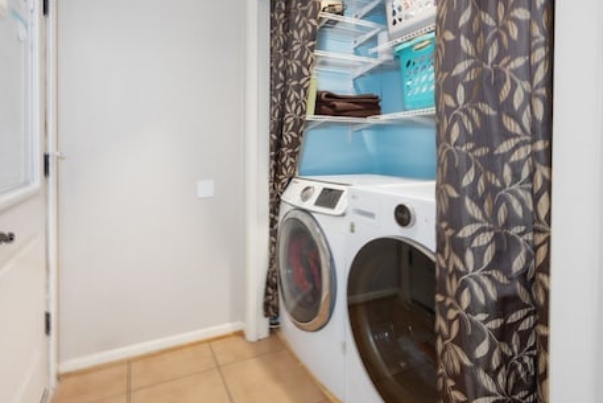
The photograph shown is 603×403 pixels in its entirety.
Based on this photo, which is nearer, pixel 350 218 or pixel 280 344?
pixel 350 218

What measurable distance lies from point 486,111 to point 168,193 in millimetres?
1644

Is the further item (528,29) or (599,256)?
(528,29)

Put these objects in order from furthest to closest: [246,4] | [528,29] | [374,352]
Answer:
[246,4]
[374,352]
[528,29]

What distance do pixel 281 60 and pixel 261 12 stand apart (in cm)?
34

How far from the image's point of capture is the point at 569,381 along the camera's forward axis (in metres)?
0.57

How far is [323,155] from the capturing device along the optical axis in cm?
211

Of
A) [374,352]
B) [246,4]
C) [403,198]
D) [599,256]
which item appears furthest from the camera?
[246,4]

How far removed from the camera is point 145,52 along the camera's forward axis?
1.68 metres

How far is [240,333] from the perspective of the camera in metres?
2.12

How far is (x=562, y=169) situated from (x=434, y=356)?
0.74 metres

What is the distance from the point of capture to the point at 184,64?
1.78 meters

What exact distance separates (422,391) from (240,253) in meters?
1.32

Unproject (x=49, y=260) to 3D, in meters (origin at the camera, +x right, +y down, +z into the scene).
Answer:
(-1.23, 0.28, 1.52)

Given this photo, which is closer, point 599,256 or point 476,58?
point 599,256

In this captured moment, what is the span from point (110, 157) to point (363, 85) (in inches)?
64.7

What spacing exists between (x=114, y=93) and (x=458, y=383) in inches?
74.6

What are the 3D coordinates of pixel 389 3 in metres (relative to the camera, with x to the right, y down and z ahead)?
(0.44, -1.00, 1.56)

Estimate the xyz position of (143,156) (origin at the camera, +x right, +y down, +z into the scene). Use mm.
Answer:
(-900, -260, 1745)

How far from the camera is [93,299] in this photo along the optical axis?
171cm

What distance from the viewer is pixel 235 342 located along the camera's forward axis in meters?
2.02

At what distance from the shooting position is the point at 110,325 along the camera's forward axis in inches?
69.7

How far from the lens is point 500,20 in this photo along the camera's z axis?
693 mm
